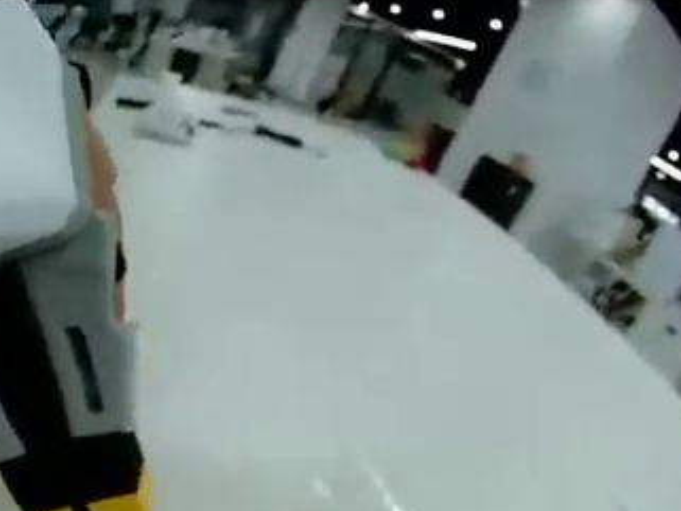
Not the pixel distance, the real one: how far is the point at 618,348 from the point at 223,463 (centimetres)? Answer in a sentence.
A string stretched from the point at 618,348 to the point at 223,463 would measure 91 centimetres.
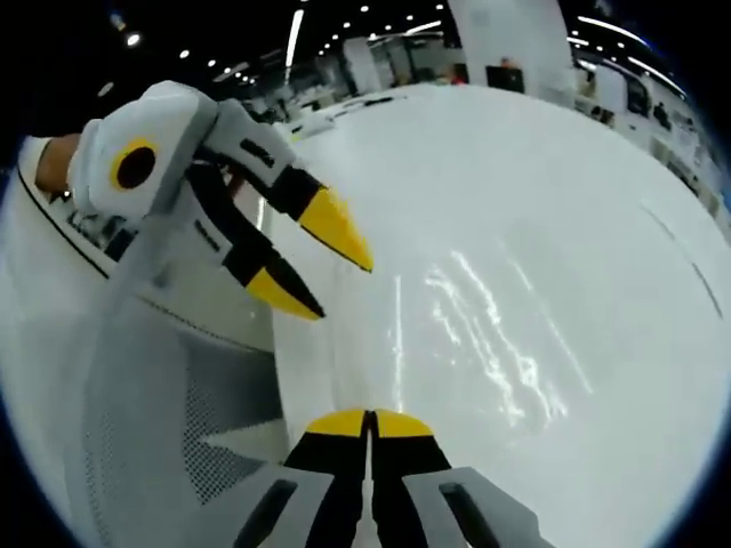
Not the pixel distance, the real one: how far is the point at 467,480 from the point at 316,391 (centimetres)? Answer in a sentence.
A string stretched from the point at 467,480 to the point at 316,391 would measure 14 centimetres.
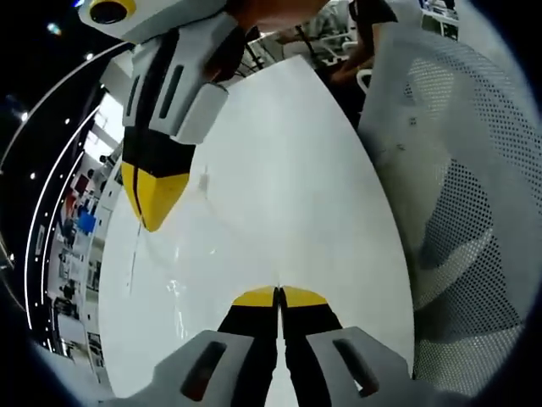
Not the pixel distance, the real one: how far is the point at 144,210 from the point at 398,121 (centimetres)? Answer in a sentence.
A string stretched from the point at 144,210 to the point at 398,121 would measure 25 centimetres.
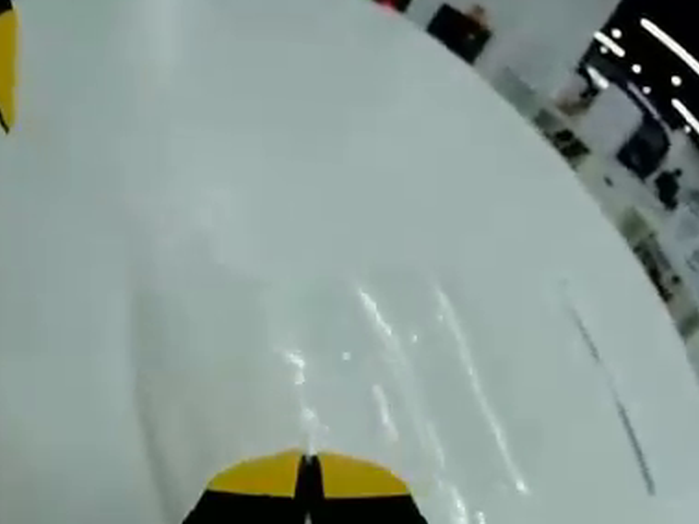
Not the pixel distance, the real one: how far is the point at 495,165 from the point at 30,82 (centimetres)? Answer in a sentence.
A string stretched from the point at 495,165 to the point at 30,82 would measure 58 centimetres.
